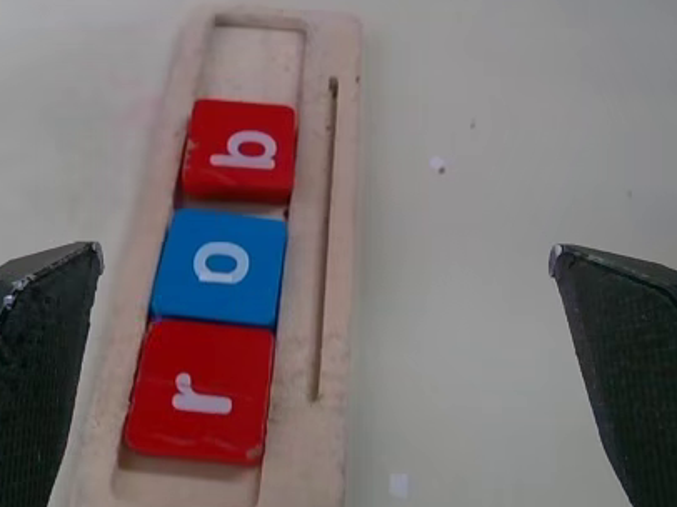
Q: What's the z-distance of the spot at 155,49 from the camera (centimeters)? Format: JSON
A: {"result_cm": 20.4}
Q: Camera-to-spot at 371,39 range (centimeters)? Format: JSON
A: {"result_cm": 21.9}
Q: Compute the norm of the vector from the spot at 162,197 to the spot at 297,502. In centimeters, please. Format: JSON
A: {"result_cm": 8.6}
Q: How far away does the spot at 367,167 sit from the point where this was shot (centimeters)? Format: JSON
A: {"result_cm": 19.3}
